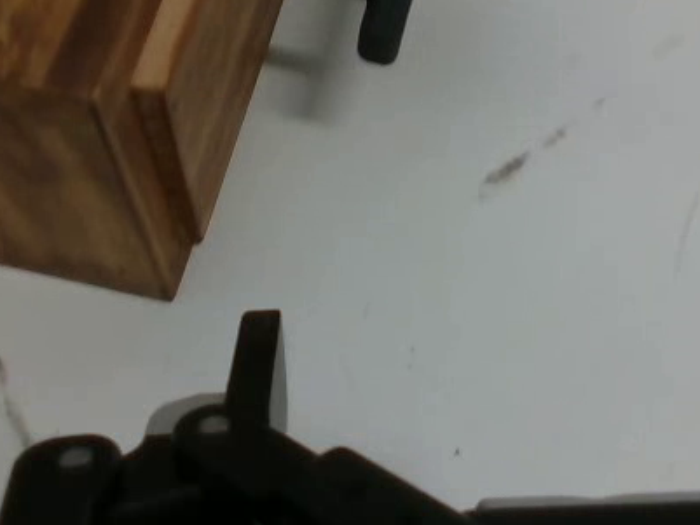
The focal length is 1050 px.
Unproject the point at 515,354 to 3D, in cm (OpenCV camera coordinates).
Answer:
(6.0, 3.3, 38.6)

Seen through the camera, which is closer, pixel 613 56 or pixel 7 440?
pixel 7 440

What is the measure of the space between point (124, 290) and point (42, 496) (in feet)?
0.883

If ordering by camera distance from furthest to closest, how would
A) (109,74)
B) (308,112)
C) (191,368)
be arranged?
(308,112) → (191,368) → (109,74)

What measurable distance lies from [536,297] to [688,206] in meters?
0.072

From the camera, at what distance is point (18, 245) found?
368 mm

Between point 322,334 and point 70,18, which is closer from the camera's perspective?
point 70,18

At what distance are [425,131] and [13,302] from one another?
0.561ft

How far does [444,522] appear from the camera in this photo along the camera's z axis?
10.8 centimetres

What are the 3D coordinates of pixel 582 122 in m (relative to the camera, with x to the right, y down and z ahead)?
(0.094, -0.056, 0.425)

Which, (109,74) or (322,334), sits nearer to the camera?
(109,74)

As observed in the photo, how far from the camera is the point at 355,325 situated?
15.30 inches

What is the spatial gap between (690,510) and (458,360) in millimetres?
267

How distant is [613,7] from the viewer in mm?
448

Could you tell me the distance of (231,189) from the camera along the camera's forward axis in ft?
1.343

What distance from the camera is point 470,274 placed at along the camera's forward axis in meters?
0.398

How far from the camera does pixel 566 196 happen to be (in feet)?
1.350

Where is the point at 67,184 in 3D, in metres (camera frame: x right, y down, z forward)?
(-0.083, -0.023, 0.310)

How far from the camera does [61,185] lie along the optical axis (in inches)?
12.31

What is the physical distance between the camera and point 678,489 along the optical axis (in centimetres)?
36.9

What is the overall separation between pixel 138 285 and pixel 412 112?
0.430 feet

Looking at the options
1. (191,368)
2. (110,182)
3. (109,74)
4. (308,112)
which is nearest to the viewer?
(109,74)

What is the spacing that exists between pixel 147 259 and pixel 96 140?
0.079 meters
